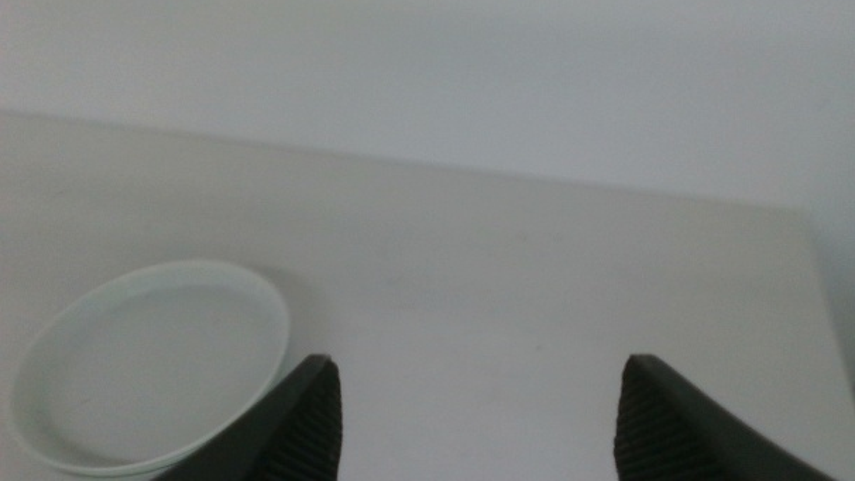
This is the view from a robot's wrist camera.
**Question:** Which way should the end effector shift to line up with the white bowl located at (153, 361), left or right?
**Answer:** left

**Question:** how far ahead of the gripper tips is the white bowl located at (153, 361) along its axis
Measure in inches. Round it.
**Answer:** 12

